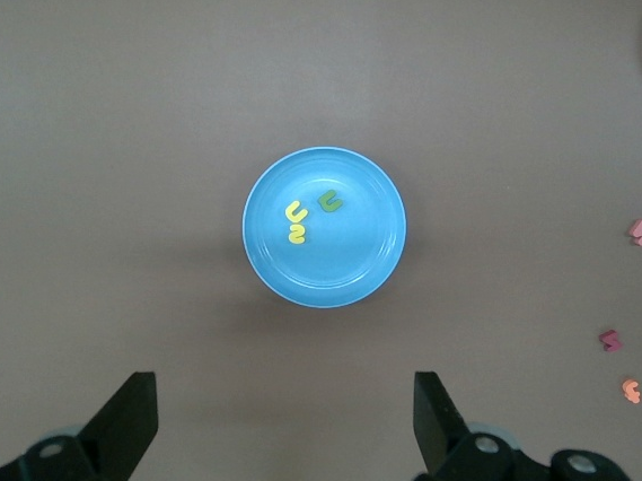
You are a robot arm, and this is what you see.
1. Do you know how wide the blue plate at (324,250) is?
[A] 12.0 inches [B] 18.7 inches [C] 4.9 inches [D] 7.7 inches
[D] 7.7 inches
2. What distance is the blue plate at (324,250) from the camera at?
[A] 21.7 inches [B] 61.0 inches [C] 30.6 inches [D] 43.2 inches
[A] 21.7 inches
